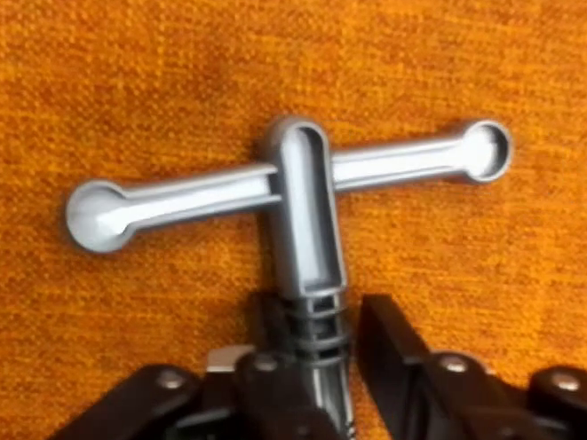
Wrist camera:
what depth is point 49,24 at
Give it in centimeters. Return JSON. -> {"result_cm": 15.3}
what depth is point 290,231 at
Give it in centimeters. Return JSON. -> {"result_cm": 16.6}
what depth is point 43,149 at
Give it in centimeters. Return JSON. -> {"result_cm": 15.6}
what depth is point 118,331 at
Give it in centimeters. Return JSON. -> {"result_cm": 16.7}
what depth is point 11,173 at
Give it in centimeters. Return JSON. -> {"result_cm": 15.4}
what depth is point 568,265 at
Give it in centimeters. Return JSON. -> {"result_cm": 21.7}
